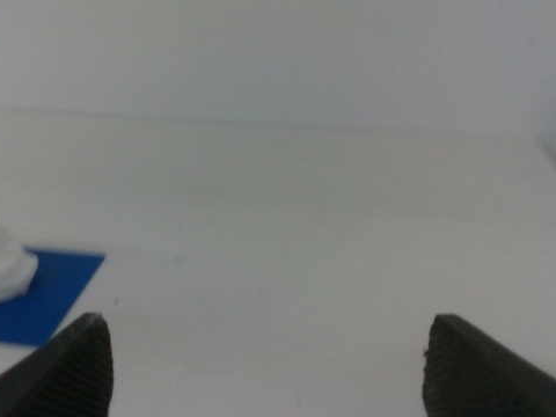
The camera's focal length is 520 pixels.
Say the depth of point (15, 401).
A) 41 millimetres B) 75 millimetres
Answer:
B
What's the camera's distance to point (4, 278)?
A) 81 millimetres B) 355 millimetres C) 170 millimetres
Answer:
B
Let me know the depth of point (283, 301).
A) 201 millimetres B) 1267 millimetres C) 371 millimetres D) 686 millimetres
Answer:
C
Looking at this photo, what's the depth of point (473, 195)?
A) 511 millimetres B) 346 millimetres C) 755 millimetres D) 235 millimetres
Answer:
A
Camera-to-point (222, 349) range?
A) 568 millimetres B) 193 millimetres C) 331 millimetres D) 974 millimetres
Answer:
C
Estimate the distance that separates point (389, 158) and point (473, 195).
A) 99 millimetres B) 190 millimetres C) 51 millimetres
Answer:
A
